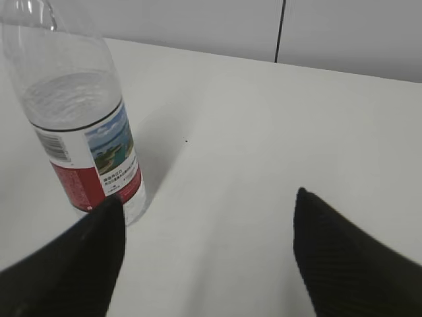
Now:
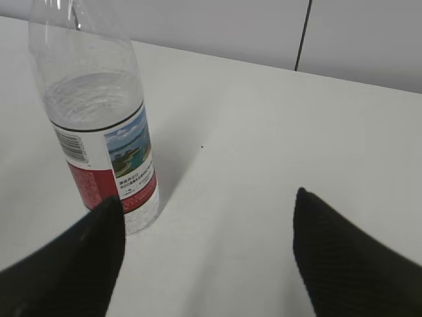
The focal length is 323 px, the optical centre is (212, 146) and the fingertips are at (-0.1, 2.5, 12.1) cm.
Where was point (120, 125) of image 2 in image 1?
[101, 123]
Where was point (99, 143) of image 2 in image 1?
[81, 142]
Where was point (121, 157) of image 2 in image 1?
[103, 154]
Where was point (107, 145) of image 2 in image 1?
[89, 143]
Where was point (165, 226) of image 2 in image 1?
[154, 220]
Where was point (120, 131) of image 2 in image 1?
[100, 128]
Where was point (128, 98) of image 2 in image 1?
[107, 96]
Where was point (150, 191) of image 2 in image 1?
[135, 186]
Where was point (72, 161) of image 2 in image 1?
[55, 161]
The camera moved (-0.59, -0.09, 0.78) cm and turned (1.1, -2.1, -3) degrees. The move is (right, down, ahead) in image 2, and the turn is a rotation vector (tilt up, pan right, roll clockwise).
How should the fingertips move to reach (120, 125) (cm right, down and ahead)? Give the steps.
Match in image 1: (101, 123)
Lens distortion: small
Corrected for the turn = (101, 123) rotated by (-1.1, 2.1, 3) degrees = (115, 124)
Disparity in x = 115 - 120 = -5 px, too small to triangulate
Depth by eye ≈ 22.1 cm
Right of the camera = (x - centre x) × depth / focal length = (120 - 212) × 22.1 / 323 = -6.3 cm
Down from the camera = (y - centre y) × depth / focal length = (125 - 146) × 22.1 / 323 = -1.4 cm
From the fingertips = (right, down, depth) - fingertips = (-6.3, -1.4, 22.1) - (-0.1, 2.5, 12.1) = (-6.2, -3.9, 10.0) cm
Between the fingers? no
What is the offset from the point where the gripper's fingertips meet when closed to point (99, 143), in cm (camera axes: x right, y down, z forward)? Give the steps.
Match in image 1: (81, 142)
Lens distortion: small
Corrected for the turn = (81, 142) rotated by (-1.1, 2.1, 3) degrees = (95, 142)
Disparity in x = 95 - 99 = -4 px, too small to triangulate
Depth by eye ≈ 21.8 cm
Right of the camera = (x - centre x) × depth / focal length = (99 - 212) × 21.8 / 323 = -7.6 cm
Down from the camera = (y - centre y) × depth / focal length = (143 - 146) × 21.8 / 323 = -0.2 cm
From the fingertips = (right, down, depth) - fingertips = (-7.6, -0.2, 21.8) - (-0.1, 2.5, 12.1) = (-7.5, -2.7, 9.7) cm
Between the fingers? no
